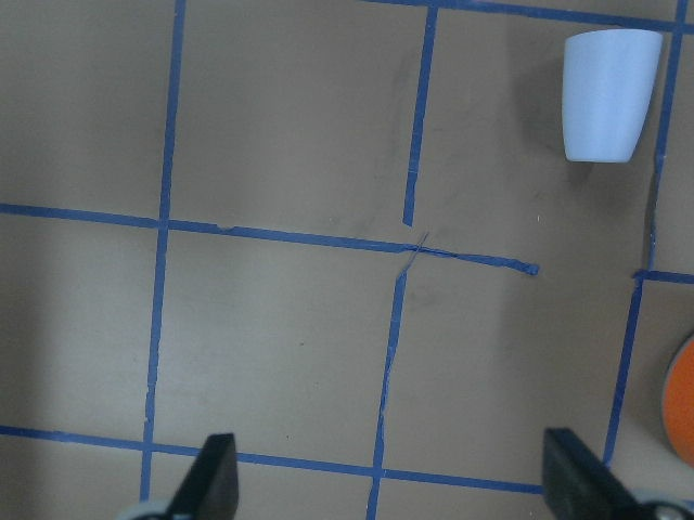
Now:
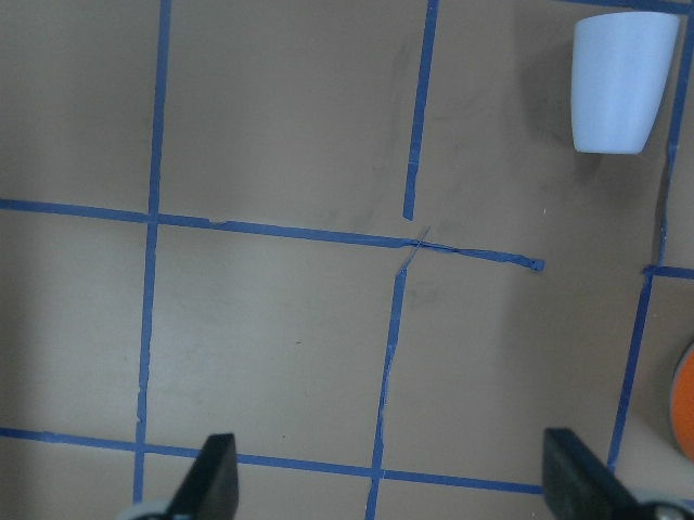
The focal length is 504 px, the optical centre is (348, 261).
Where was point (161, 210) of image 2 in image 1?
[171, 216]
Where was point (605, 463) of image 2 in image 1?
[602, 463]
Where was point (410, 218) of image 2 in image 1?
[410, 224]
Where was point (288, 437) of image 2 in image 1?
[292, 436]
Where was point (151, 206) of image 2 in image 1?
[162, 212]
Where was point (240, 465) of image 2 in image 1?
[240, 464]
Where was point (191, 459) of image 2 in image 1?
[192, 459]
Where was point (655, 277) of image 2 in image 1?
[646, 281]
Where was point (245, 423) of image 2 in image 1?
[250, 422]
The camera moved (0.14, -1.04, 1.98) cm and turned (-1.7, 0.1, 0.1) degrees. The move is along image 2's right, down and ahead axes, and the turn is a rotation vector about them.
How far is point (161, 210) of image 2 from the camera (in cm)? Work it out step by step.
In image 1: (171, 216)
Lens distortion: small
With the camera's turn undone = (171, 216) rotated by (1.7, -0.1, -0.1) degrees = (169, 201)
Shift in y = 201 - 210 = -9 px, too small to triangulate
Depth ≈ 48.6 cm
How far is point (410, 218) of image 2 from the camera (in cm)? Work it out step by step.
In image 1: (410, 224)
Lens distortion: small
With the camera's turn undone = (410, 224) rotated by (1.7, -0.1, -0.1) degrees = (409, 209)
Shift in y = 209 - 218 = -9 px, too small to triangulate
Depth ≈ 48.3 cm
